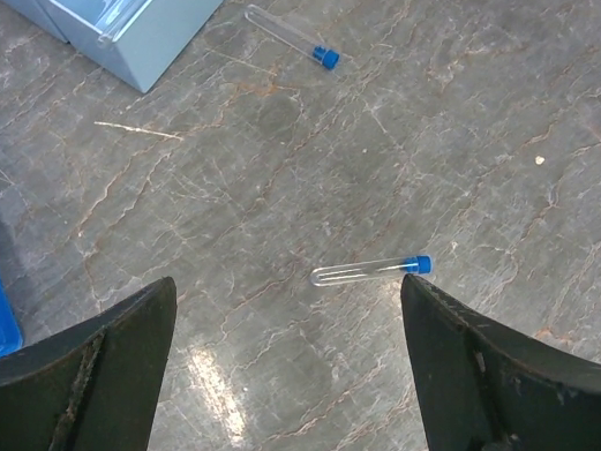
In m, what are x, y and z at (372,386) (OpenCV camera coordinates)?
(0.049, 0.112, 0.311)

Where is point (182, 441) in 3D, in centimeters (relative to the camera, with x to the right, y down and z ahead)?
(-7.9, 14.5, 29.8)

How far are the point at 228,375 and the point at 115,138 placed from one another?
0.637 ft

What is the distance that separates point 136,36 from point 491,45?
0.28m

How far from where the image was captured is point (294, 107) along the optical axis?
351 mm

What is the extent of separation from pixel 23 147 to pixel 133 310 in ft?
0.96

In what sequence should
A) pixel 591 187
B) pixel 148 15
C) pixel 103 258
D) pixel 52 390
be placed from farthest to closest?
pixel 591 187, pixel 103 258, pixel 148 15, pixel 52 390

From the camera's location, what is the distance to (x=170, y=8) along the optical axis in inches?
12.22

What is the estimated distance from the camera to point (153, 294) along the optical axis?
4.97 inches

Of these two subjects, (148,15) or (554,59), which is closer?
(148,15)

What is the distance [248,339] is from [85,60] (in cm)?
25.1

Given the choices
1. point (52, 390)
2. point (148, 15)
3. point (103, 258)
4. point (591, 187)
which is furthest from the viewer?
point (591, 187)

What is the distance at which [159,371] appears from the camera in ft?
0.43

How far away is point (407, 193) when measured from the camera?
34.1 cm

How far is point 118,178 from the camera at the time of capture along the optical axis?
334 millimetres

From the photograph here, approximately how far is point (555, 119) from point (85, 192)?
0.37 m

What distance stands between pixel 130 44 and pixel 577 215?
0.34m

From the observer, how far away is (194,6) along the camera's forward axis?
335mm

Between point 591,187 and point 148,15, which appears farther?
point 591,187

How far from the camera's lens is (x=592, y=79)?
0.37 meters

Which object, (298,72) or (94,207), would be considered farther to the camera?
(298,72)

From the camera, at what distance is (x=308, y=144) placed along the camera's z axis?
0.35m

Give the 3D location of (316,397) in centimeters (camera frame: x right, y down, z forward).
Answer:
(1.1, 11.8, 30.8)
